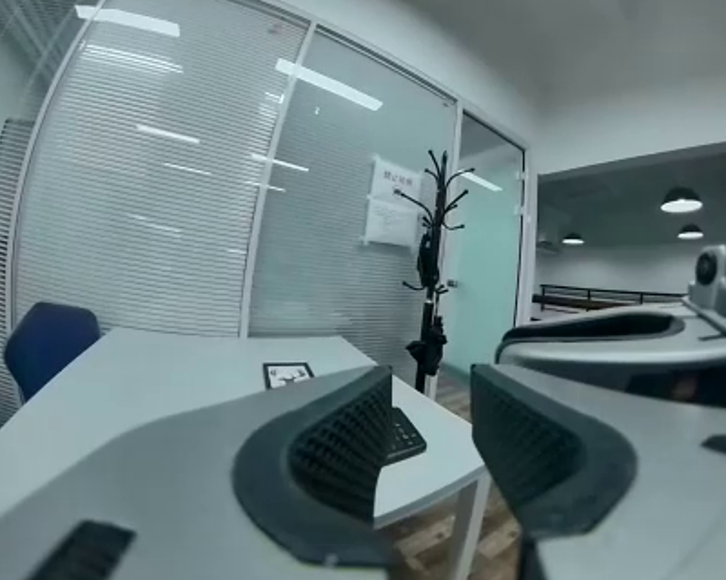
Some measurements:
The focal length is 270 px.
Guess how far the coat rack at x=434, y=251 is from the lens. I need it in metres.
About 1.273 metres

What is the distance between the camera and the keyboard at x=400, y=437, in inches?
About 22.5 inches

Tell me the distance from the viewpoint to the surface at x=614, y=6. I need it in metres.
About 0.890 metres

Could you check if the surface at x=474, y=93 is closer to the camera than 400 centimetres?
Yes

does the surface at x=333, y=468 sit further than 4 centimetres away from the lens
Yes

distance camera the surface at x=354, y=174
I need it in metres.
About 1.345 metres

